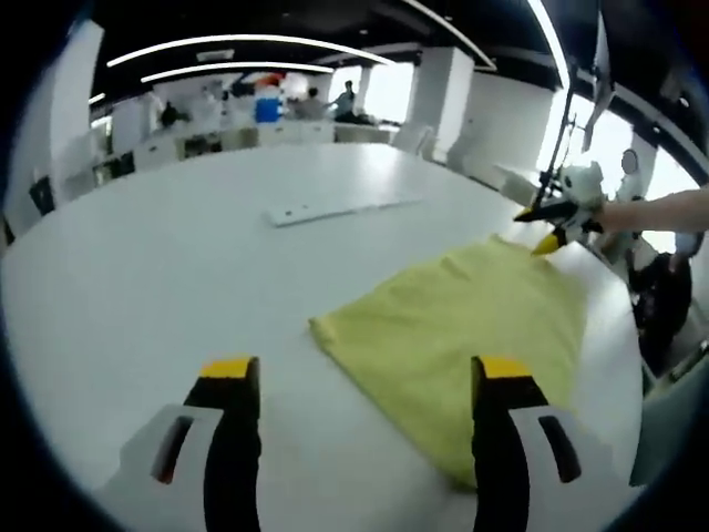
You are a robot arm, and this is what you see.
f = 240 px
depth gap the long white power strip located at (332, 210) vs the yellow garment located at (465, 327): 16 centimeters.
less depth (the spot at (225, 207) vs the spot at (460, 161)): The spot at (225, 207).
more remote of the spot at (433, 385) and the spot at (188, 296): The spot at (188, 296).
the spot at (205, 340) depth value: 14 centimeters.
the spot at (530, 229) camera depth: 47 centimeters.
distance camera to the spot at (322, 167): 55 centimeters.
